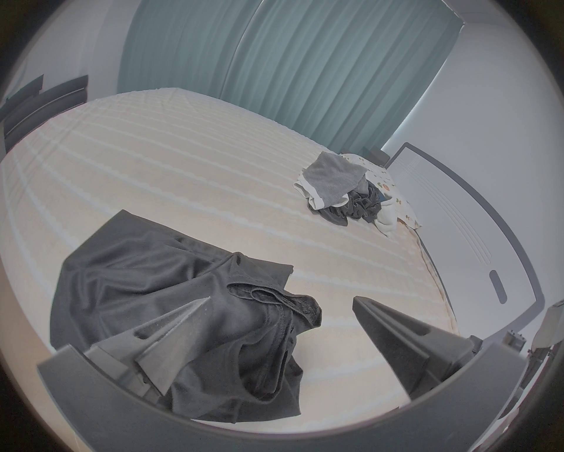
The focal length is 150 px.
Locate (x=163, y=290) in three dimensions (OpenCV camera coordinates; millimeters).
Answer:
(-125, 67, 129)

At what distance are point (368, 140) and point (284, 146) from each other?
4.151 feet

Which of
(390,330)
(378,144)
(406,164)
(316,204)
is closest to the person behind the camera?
(390,330)

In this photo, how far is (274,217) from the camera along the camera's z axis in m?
0.313

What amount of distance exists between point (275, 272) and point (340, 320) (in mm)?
143

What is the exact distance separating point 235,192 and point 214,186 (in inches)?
1.77

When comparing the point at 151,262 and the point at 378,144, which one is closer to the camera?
the point at 151,262

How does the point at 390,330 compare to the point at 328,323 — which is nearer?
the point at 390,330

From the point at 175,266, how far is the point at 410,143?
65.03 inches

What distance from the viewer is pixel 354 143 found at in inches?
55.40

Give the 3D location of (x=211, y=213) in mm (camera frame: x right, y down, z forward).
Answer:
(-121, -23, 251)

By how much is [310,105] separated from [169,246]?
158.4 cm

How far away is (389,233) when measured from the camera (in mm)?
520

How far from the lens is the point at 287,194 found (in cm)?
39.2

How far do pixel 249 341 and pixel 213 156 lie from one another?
0.412 meters

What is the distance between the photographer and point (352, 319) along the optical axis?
0.758 feet

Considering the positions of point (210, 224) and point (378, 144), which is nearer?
point (210, 224)

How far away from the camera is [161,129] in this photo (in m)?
0.350

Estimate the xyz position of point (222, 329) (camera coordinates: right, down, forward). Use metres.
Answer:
(-0.057, 0.100, 0.125)

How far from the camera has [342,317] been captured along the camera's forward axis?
22.8 cm

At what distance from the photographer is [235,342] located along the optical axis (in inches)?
4.88

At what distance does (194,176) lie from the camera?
28.6 centimetres

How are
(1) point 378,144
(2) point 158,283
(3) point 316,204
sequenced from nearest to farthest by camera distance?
(2) point 158,283 → (3) point 316,204 → (1) point 378,144
